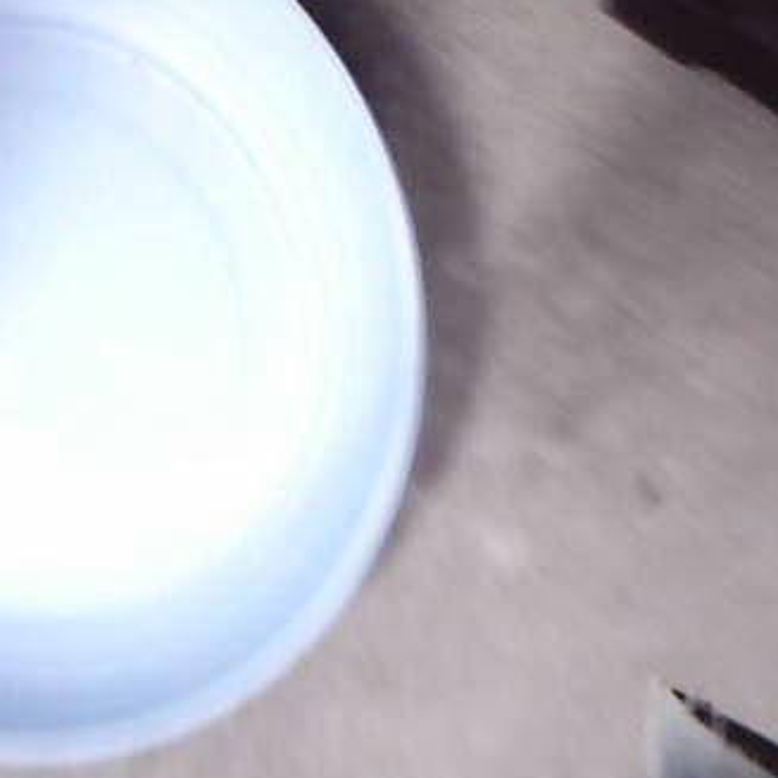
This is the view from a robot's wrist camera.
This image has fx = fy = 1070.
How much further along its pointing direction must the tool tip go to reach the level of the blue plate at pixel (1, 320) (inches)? 5.9 in
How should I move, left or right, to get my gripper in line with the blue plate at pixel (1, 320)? Left
